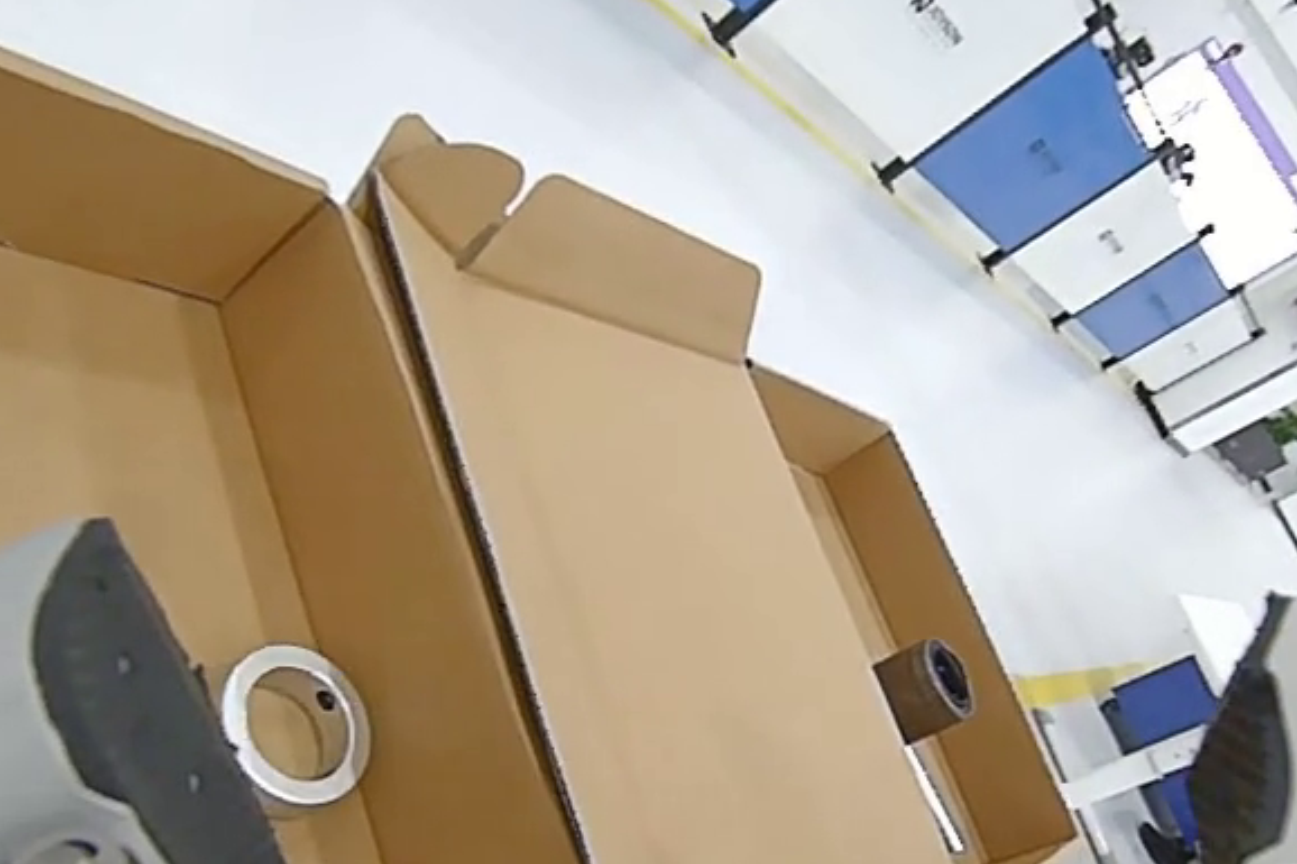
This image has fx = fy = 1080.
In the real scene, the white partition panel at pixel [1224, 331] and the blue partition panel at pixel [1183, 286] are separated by 0.697 m, point to point.
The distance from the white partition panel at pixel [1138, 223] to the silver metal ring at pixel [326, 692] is 5.732 m.
